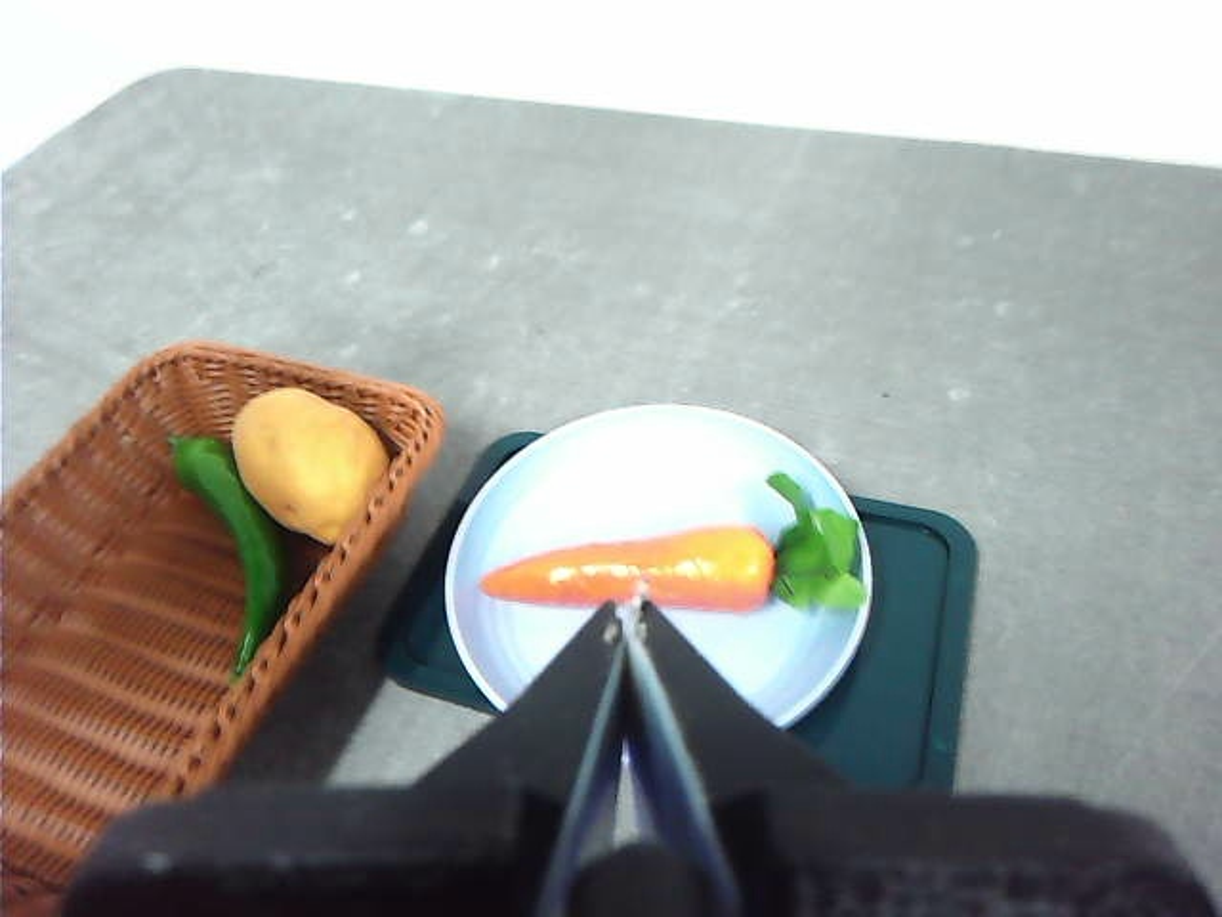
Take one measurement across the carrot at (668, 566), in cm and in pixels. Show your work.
Physical size ≈ 12.0 cm
Opposite edges: (519, 561), (774, 570)
Size in the image = √((774 - 519)² + (570 - 561)²) = 255 px
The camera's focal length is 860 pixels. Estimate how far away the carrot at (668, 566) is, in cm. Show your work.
Distance = focal length × physical size / size in the image = 860 × 12.0 / 255 = 40.5 cm
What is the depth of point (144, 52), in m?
0.887
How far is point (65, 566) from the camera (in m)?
0.442
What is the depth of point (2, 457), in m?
0.530
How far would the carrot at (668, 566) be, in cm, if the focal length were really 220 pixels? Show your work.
Distance = focal length × physical size / size in the image = 220 × 12.0 / 255 = 10.4 cm
